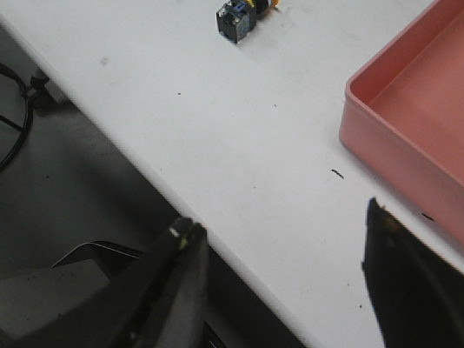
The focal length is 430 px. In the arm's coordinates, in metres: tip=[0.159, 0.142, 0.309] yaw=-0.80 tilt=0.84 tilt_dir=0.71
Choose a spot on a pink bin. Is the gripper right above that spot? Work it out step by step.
Pink bin: pixel (450, 110)
Spot straight below the gripper: (265, 322)
Error right in the image ≈ 0.204 m
Error up in the image ≈ 0.209 m
Image right, in the arm's axes = (cos(yaw), sin(yaw)) = (cos(-0.80), sin(-0.80)) = (0.697, -0.717)
Image up, in the arm's axes = (-sin(yaw), cos(yaw)) = (0.717, 0.697)
Move = error right · image right + error up · image up = 0.204 · (0.697, -0.717) + 0.209 · (0.717, 0.697) = (0.292, -0.001) m
Target = tip + move = (0.159, 0.142) + (0.292, -0.001) = (0.451, 0.141) m
Distance to move = √(0.292² + (-0.001)²) = 0.292 m
Lined up (within 0.02 m)? 0.292 ≥ 0.02, so no
